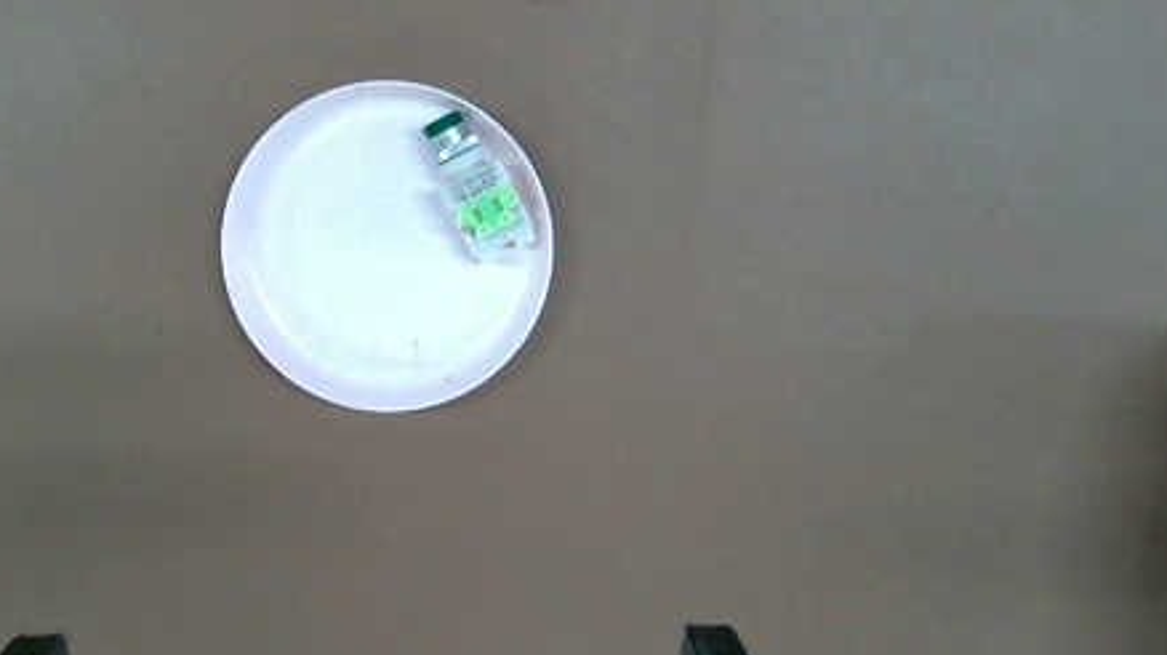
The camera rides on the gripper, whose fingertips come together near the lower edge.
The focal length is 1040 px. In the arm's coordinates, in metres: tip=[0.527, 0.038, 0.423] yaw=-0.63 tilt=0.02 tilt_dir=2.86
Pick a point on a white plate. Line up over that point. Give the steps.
White plate: pixel (366, 302)
Where the gripper would land: (447, 299)
Gap right in the picture ≈ -0.047 m
Gap up in the picture ≈ -0.001 m
Picture right, in the arm's axes = (cos(yaw), sin(yaw)) = (cos(-0.63), sin(-0.63)) = (0.808, -0.589)
Picture up, in the arm's axes = (-sin(yaw), cos(yaw)) = (0.589, 0.808)
Move = gap right × picture right + gap up × picture up = -0.047 × (0.808, -0.589) + (-0.001) × (0.589, 0.808) = (-0.039, 0.027) m
Target = tip + move = (0.527, 0.038) + (-0.039, 0.027) = (0.488, 0.065) m
Length of the move = √((-0.039)² + 0.027²) = 0.047 m
Lined up before the move (within 0.02 m)? 0.047 ≥ 0.02, so no
